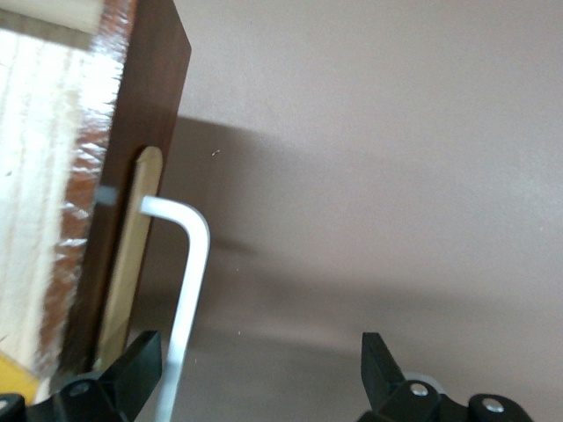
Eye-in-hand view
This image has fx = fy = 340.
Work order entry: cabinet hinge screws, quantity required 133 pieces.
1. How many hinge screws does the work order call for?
The work order calls for 133 pieces.
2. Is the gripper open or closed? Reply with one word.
Open
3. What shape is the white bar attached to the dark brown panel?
It is a slim bar that bends in a rounded curve near its top end.
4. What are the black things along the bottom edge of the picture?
The gripper's fingers
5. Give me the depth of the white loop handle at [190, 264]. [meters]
0.145 metres.
